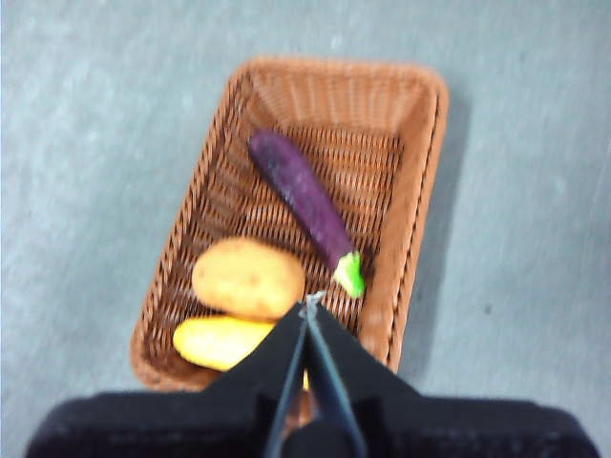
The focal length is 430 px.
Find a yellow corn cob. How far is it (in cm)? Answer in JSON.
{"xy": [221, 341], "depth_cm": 31.2}
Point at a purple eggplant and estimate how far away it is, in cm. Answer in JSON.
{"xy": [304, 197], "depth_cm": 35.1}
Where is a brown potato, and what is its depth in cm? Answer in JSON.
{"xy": [248, 278], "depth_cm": 31.1}
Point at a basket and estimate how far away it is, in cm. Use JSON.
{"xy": [419, 210], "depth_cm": 31.2}
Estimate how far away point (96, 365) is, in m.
0.382
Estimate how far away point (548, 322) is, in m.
0.328
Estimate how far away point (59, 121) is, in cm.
49.0
